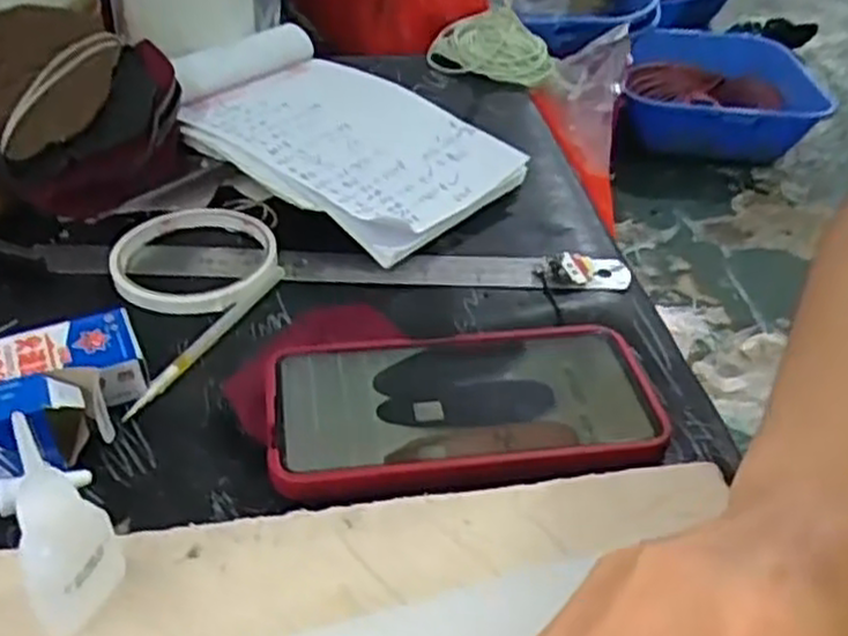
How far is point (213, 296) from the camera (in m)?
0.444
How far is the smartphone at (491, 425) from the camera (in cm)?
36.6
